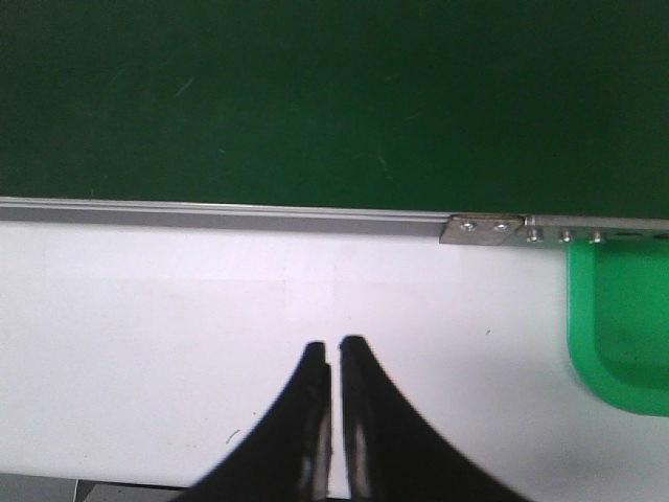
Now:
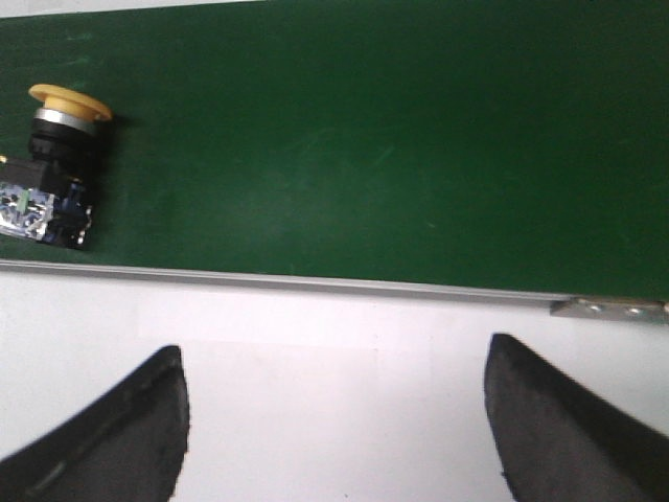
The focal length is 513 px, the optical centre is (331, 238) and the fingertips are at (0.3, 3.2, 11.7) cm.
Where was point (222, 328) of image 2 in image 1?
[132, 267]
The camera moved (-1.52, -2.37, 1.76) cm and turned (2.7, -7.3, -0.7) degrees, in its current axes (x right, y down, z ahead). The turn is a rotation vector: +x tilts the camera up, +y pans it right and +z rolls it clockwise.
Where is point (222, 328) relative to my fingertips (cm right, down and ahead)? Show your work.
In image 1: (132, 267)
Lens distortion: small
Without the rotation = (132, 267) rotated by (-2.7, 7.3, 0.7) degrees = (203, 288)
Disparity in y = 288 - 328 = -40 px
Pixels from centre = 288 - 238 = 50 px
Depth = (focal length · move down - pixels from centre · move ahead) / disparity = (513 · (-2.37) - 50 · 1.76) / (-40) = (-1215.81 - 88) / (-40) = -1303.81 / (-40) = 32.6 cm
Right of the camera = (x - centre x) · depth / focal length = (222 - 331) · 32.6 / 513 = -6.9 cm
Down from the camera = (y - centre y) · depth / focal length = (328 - 238) · 32.6 / 513 = 5.7 cm
From the fingertips = (right, down, depth) - fingertips = (-6.9, 5.7, 32.6) - (0.3, 3.2, 11.7) = (-7.2, 2.5, 20.9) cm
Between the fingers? no
